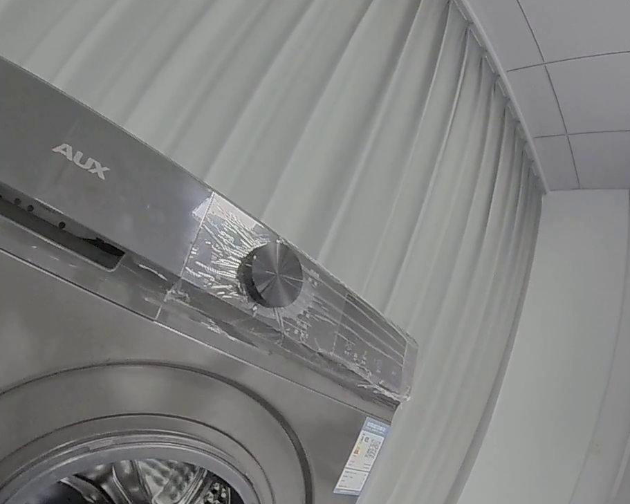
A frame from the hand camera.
**Question:** quick q: the spot at pixel (554, 339) under 100 cm from the cam? Write 1 for yes and 0 for no.
**Answer:** 0

**Question:** quick q: the spot at pixel (431, 431) under 110 cm from the cam? Write 1 for yes and 0 for no.
**Answer:** 0

**Question:** quick q: the spot at pixel (320, 294) under 27 cm from the cam? Write 1 for yes and 0 for no.
**Answer:** 0

**Question:** quick q: the spot at pixel (222, 104) under 180 cm from the cam? Write 1 for yes and 0 for no.
**Answer:** 1

**Question:** quick q: the spot at pixel (458, 454) under 90 cm from the cam? Write 1 for yes and 0 for no.
**Answer:** 0

**Question:** quick q: the spot at pixel (21, 319) under 40 cm from the cam? Write 1 for yes and 0 for no.
**Answer:** 1

**Question:** The spot at pixel (320, 294) to the spot at pixel (222, 104), how far? Tell me briefly.
**Answer:** Straight line: 72 cm.

**Question:** depth of the spot at pixel (440, 496)
Tell me briefly.
**Answer:** Roughly 186 cm from the viewpoint.

